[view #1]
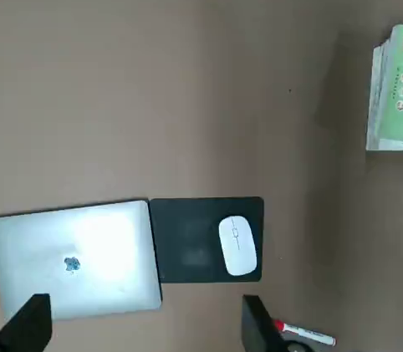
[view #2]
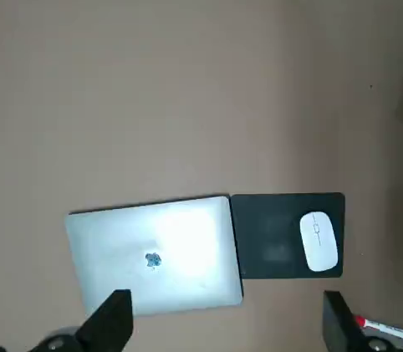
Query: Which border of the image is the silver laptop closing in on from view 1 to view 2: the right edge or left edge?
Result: right edge
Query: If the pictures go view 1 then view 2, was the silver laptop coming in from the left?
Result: yes
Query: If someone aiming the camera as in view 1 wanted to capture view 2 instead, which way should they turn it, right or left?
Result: left
